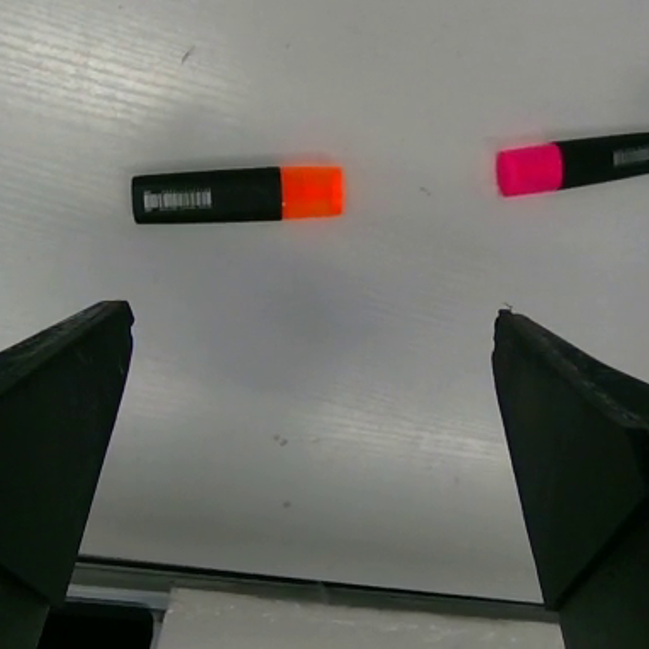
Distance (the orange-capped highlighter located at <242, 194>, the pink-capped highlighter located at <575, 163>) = 7.3 inches
